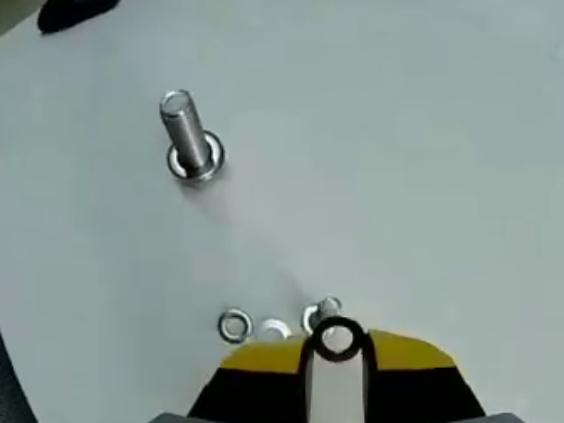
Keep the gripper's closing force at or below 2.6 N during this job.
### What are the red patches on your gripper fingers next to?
The patches are yellow, not red; they're next to black sections.

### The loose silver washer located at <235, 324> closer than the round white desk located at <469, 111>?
Yes

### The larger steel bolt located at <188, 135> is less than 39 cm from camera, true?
Yes

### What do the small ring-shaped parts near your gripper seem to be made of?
They seem to be made of shiny silver metal.

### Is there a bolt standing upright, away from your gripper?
Yes, a bolt is standing on its own away from my gripper.

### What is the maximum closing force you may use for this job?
2.6 N

